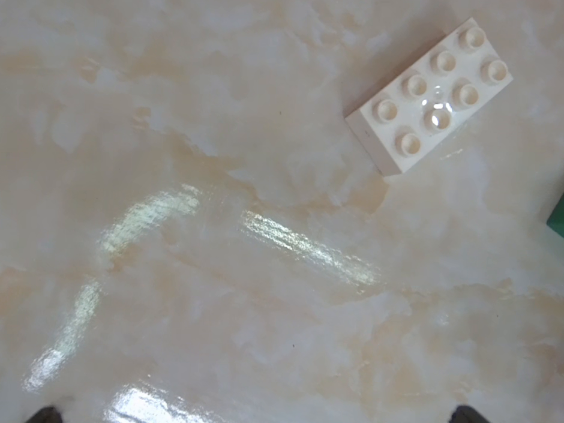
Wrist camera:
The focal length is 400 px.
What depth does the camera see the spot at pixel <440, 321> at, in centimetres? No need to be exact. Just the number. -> 19
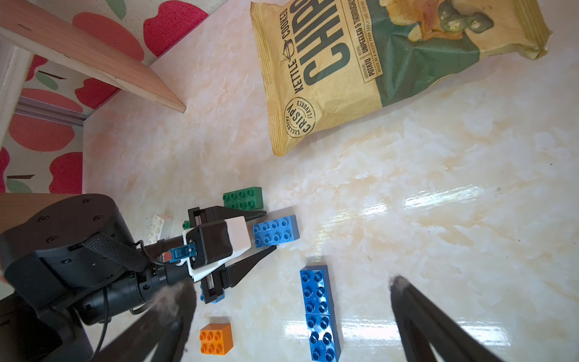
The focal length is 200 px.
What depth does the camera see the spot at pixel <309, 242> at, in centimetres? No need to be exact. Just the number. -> 28
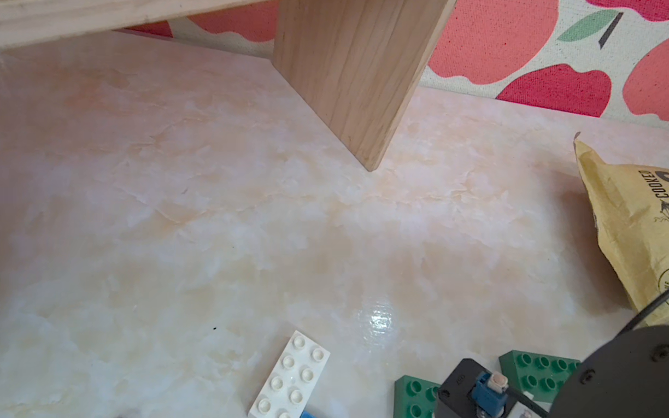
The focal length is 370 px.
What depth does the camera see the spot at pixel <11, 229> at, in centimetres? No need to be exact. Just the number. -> 28
